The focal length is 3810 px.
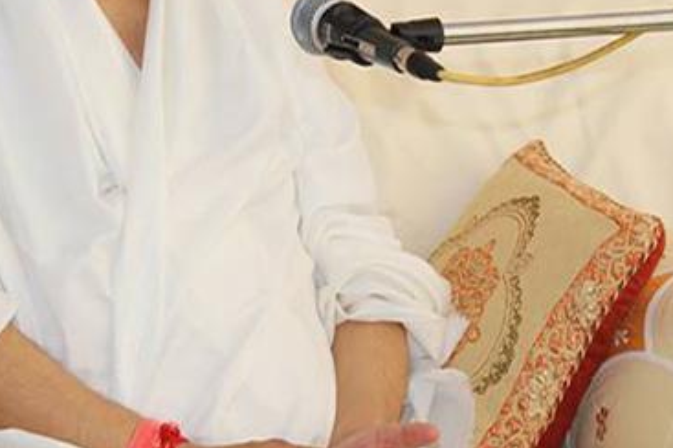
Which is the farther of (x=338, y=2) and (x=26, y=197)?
(x=26, y=197)

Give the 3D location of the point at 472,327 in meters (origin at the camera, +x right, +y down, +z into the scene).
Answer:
(0.17, 0.13, 4.73)

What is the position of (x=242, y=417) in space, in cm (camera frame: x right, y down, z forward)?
(-11, 22, 438)

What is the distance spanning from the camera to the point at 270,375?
174 inches

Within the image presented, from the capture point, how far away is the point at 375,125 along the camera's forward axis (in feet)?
17.1

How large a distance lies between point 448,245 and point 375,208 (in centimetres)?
19

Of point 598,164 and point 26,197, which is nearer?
point 26,197

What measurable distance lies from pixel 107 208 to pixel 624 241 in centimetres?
61

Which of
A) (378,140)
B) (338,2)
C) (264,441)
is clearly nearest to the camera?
(338,2)

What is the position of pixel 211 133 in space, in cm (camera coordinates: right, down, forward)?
(-15, -11, 465)

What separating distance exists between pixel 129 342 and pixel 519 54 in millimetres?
1217

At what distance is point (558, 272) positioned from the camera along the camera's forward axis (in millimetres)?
4566

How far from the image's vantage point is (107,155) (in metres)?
4.48

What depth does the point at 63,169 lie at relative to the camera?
442cm

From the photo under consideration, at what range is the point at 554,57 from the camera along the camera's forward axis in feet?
17.6

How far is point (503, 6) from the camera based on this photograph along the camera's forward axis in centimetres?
551

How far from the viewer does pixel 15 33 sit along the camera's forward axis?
14.8 ft

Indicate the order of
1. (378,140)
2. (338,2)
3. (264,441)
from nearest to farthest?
1. (338,2)
2. (264,441)
3. (378,140)

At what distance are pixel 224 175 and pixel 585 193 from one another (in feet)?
1.57

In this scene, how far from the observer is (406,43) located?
9.19 ft

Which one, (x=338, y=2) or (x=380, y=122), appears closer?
(x=338, y=2)

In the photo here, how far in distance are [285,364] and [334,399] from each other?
0.11 meters

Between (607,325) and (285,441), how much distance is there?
0.49 meters
